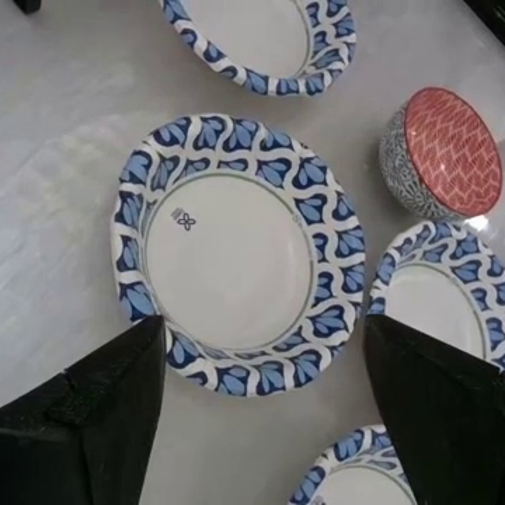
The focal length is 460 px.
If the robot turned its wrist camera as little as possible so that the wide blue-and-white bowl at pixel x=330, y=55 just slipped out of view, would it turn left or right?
left
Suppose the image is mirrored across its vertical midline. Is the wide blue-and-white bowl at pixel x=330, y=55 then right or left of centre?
left
